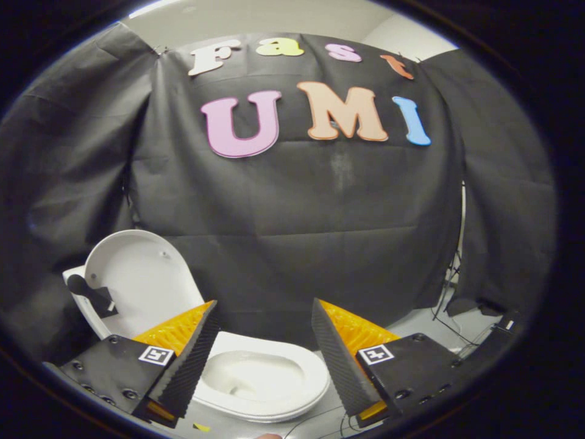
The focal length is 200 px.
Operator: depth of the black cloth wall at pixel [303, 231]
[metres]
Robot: About 0.68 m
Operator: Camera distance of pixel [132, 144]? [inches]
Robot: About 22 in
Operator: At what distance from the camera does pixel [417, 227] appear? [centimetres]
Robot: About 71 cm
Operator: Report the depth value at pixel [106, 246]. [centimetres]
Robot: About 28 cm
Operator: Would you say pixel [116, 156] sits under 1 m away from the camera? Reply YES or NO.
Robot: YES
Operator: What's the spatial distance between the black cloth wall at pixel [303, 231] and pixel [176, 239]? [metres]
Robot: About 0.48 m
